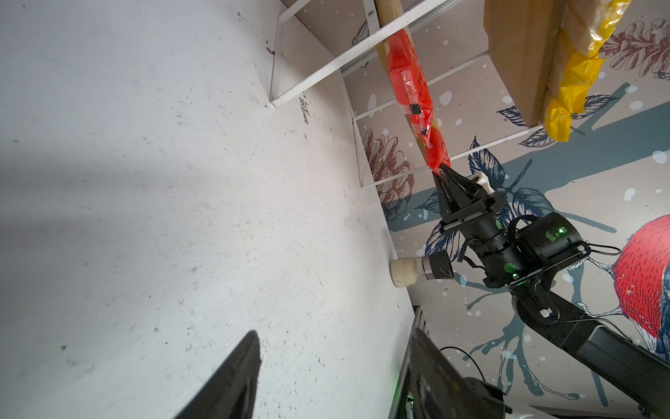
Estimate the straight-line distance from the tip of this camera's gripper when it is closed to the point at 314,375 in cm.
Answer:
20.1

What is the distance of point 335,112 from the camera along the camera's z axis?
21.54 inches

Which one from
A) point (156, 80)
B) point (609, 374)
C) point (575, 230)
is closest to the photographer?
point (156, 80)

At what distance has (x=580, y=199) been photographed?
20.33 inches

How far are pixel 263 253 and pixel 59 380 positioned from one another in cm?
14.4

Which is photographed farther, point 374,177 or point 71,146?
point 374,177

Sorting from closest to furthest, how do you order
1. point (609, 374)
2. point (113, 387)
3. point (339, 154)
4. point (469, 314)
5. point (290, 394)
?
point (113, 387) → point (290, 394) → point (609, 374) → point (339, 154) → point (469, 314)

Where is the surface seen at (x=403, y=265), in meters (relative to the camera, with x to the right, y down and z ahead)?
(0.165, 0.134, 0.552)

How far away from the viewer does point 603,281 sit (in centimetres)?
51.4

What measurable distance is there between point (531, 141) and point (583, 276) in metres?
0.306

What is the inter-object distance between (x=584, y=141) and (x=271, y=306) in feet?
2.284

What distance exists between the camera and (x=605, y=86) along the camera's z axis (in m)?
0.485

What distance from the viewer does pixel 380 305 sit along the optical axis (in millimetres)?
459

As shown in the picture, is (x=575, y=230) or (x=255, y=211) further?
(x=575, y=230)

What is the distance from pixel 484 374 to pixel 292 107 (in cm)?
79.2

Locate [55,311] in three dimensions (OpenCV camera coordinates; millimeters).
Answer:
(-137, 49, 115)

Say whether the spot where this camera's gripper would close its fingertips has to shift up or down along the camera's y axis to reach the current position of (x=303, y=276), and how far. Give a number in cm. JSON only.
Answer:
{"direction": "down", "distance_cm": 3.0}

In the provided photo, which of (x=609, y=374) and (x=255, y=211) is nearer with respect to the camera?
(x=255, y=211)

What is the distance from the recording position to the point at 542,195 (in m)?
0.547

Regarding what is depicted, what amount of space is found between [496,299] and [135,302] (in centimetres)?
73.8

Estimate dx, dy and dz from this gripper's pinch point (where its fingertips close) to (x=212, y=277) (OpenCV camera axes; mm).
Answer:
(-96, 3, 93)

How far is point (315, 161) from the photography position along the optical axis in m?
0.395

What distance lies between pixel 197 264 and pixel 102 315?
5.8 centimetres

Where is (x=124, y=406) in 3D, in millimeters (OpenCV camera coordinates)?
(-113, 102, 127)

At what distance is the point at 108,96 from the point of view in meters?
0.160

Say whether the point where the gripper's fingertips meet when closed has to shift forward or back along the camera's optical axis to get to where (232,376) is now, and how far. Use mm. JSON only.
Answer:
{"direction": "back", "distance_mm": 23}

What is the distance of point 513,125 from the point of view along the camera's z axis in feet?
1.840
